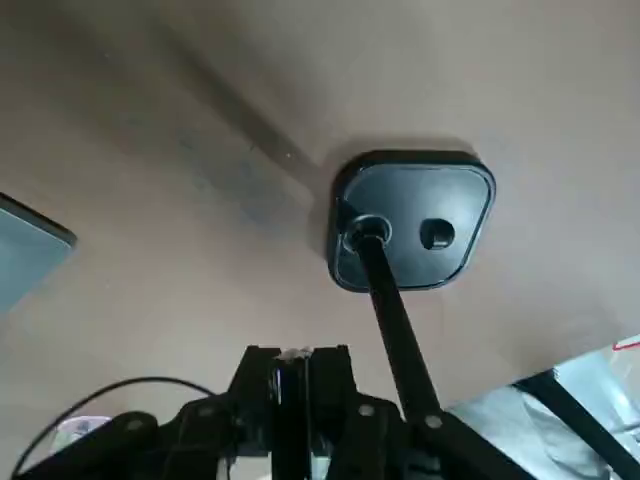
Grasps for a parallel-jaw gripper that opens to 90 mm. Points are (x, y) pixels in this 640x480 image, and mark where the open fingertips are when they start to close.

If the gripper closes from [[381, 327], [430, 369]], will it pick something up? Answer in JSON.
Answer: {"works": true}

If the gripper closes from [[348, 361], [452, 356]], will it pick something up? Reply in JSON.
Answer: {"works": true}

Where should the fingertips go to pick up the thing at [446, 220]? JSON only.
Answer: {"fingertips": [[353, 361], [447, 357]]}

